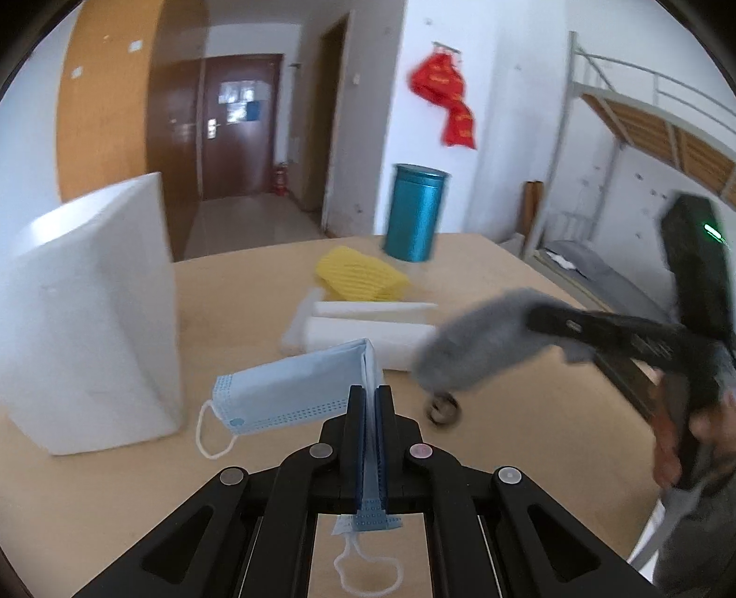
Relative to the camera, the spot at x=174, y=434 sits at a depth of 0.16 meters.
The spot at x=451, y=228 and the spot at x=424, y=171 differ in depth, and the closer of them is the spot at x=424, y=171.
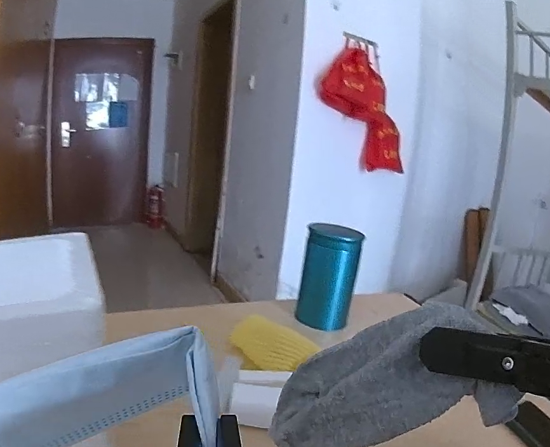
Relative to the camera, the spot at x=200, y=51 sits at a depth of 2.80 meters.
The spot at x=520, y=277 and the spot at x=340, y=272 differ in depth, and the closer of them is the spot at x=340, y=272.
